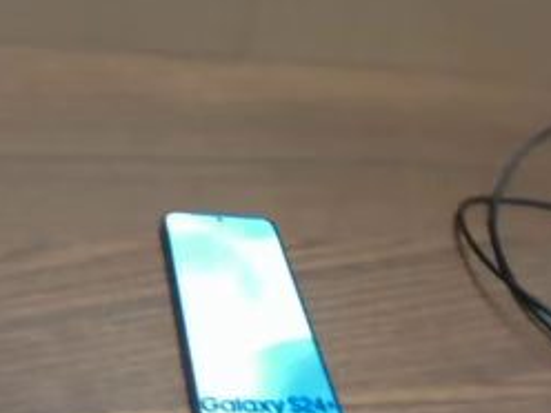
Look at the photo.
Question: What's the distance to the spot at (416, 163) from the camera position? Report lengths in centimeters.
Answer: Around 61.8cm.

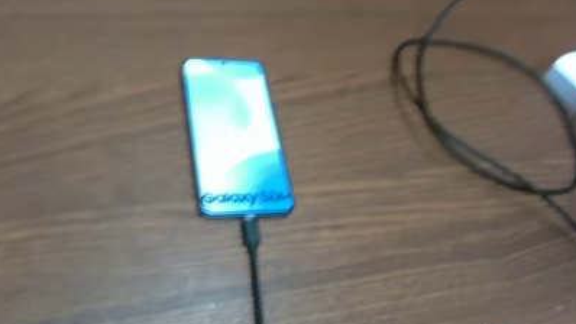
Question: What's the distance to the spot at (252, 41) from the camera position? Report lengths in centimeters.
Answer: Around 47.6cm.

